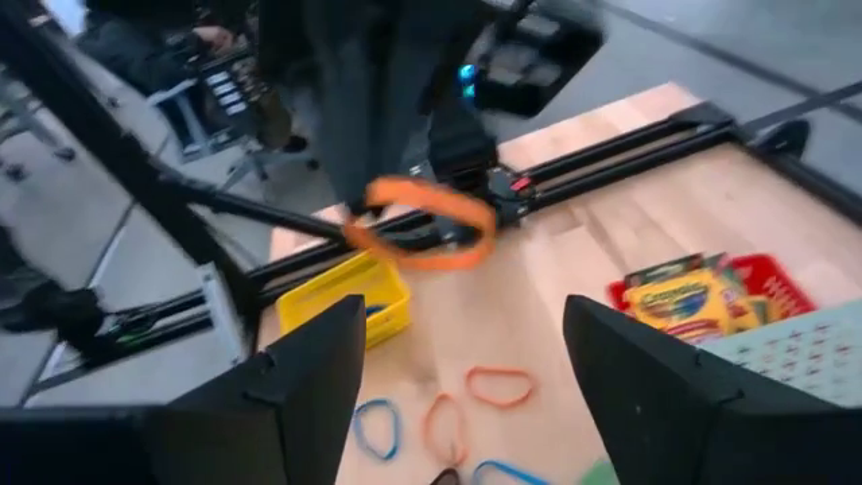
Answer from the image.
Input: Would lining up on the crayon box seen at <680, 291> mean heading right?
Output: Yes.
Input: Is the gripper going to be short of the crayon box seen at <680, 291> even after moving 44 cm in the direction it points?
Output: No.
